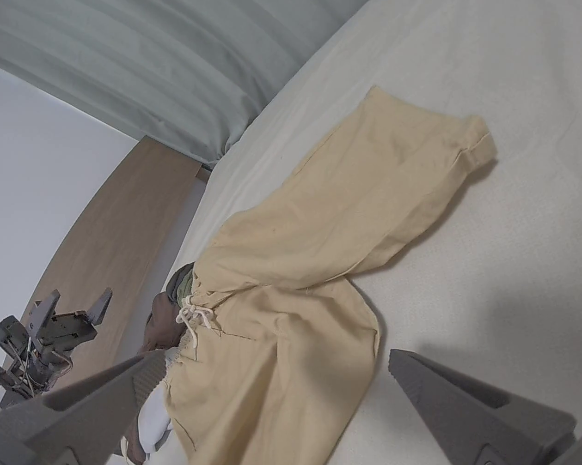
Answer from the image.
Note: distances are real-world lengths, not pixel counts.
| Euclidean point (408, 317)–point (207, 114) | 1.300 meters. |
| point (207, 114) vs point (408, 317) nearer | Point (408, 317). |
| depth to point (465, 251) | 0.124 meters. |
